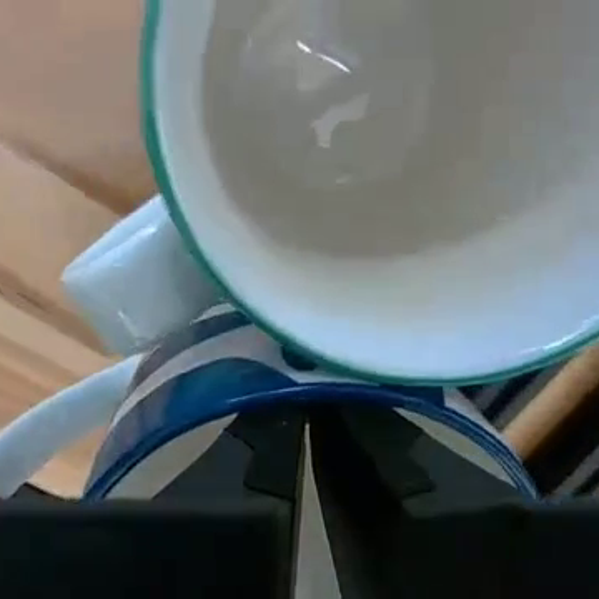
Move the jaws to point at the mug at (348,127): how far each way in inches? Right: 1 inch and up: 2 inches
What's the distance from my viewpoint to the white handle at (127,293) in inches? 4 inches
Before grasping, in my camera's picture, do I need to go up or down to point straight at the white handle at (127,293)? Up
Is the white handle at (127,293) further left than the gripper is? Yes
